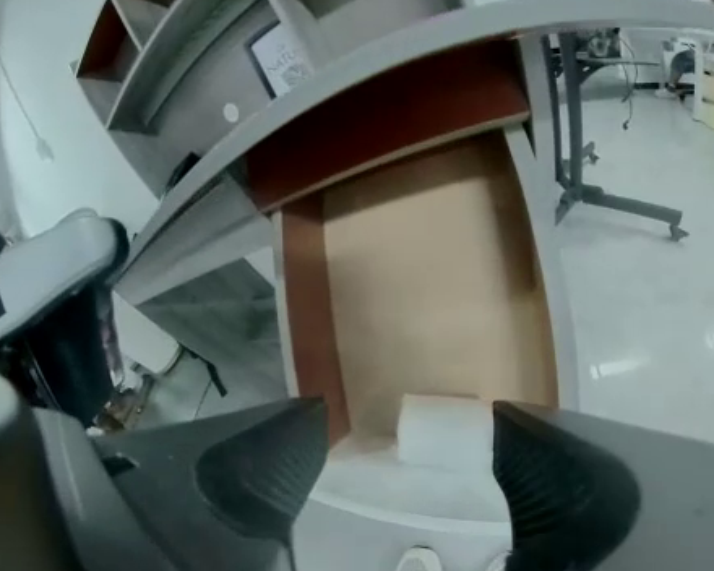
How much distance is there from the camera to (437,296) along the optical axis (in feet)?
0.60

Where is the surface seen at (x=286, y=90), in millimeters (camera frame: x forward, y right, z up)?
(443, -170, 416)

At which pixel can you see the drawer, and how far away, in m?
(422, 261), 0.191 m

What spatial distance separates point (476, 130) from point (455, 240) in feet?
0.28

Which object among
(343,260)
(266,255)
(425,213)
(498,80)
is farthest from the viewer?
(266,255)

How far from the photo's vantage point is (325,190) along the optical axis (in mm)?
246

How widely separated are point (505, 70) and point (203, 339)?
892 mm

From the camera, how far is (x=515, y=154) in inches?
4.21

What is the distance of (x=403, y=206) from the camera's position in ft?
0.66

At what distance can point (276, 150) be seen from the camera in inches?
6.83

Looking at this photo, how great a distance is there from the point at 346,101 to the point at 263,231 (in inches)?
5.38

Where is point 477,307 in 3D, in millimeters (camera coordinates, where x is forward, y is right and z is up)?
(167, 90, -17)

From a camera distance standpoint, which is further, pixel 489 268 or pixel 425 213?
pixel 425 213

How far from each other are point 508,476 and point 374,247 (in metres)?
0.19

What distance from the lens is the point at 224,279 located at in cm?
79.3

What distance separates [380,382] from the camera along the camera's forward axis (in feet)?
0.68

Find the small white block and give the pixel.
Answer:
[447,430]

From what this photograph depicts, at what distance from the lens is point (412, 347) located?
0.19m

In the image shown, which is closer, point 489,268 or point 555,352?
point 555,352
